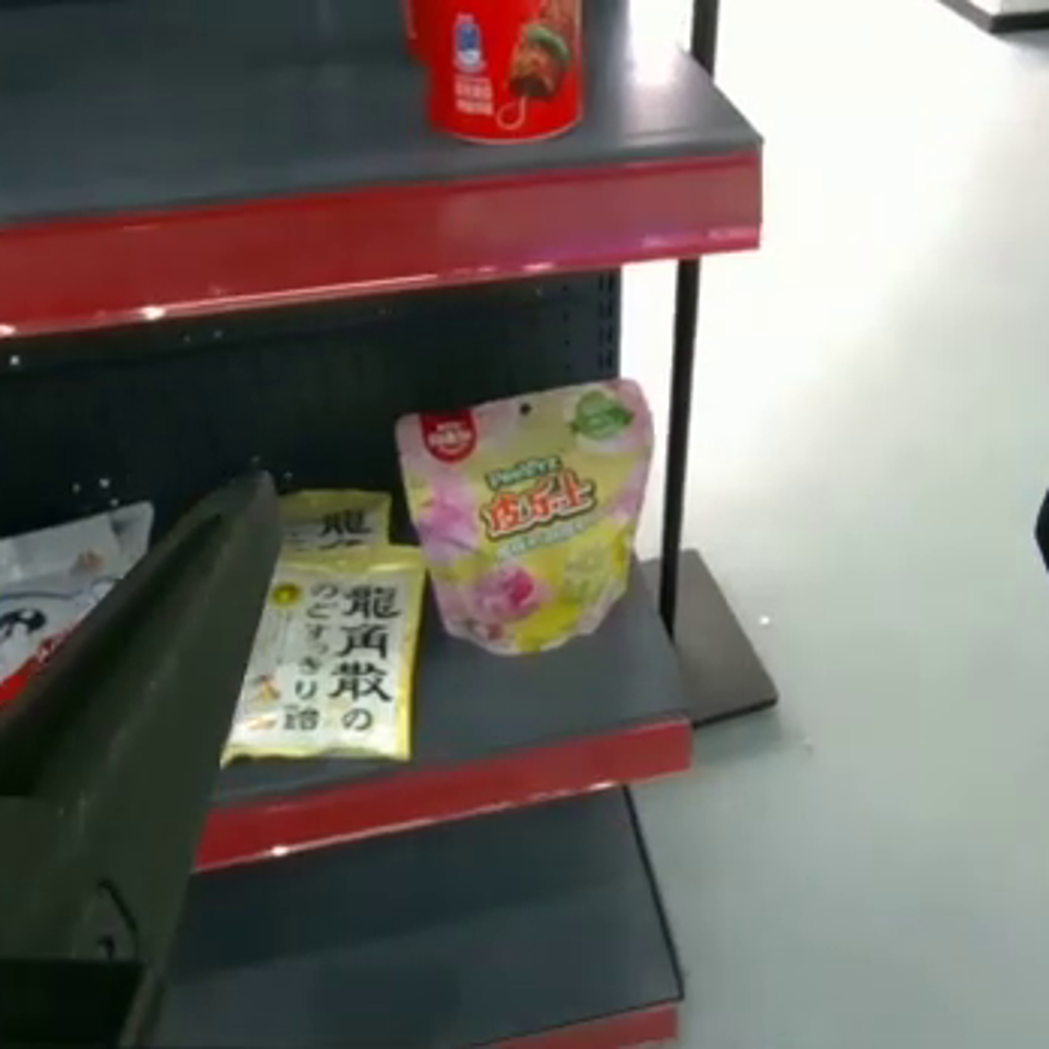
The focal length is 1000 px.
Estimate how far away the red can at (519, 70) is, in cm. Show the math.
Physical size ~ 6.3 cm
Edge pixels: (429, 70), (583, 70)
Size in the image = 583 - 429 = 154 px
Distance = focal length * physical size / size in the image = 1000 * 6.3 / 154 = 40.9 cm
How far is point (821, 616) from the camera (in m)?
1.53
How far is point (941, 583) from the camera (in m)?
1.59
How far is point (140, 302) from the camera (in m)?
0.38
